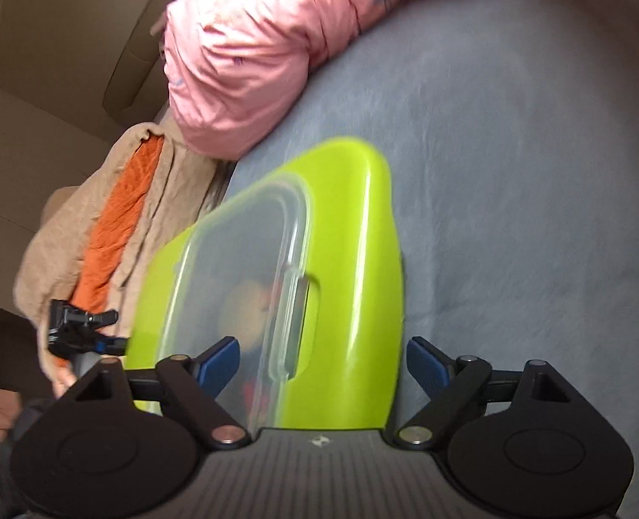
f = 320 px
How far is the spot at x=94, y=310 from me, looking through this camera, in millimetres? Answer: Roughly 666 millimetres.
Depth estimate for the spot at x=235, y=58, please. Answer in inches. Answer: Roughly 17.2 inches.
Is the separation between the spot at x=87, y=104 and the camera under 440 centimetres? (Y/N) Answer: Y.
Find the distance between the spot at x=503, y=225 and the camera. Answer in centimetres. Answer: Roughly 21.8 centimetres.
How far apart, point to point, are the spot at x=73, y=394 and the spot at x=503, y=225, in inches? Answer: Roughly 10.6 inches.
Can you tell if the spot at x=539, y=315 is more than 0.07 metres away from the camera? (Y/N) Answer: Y.
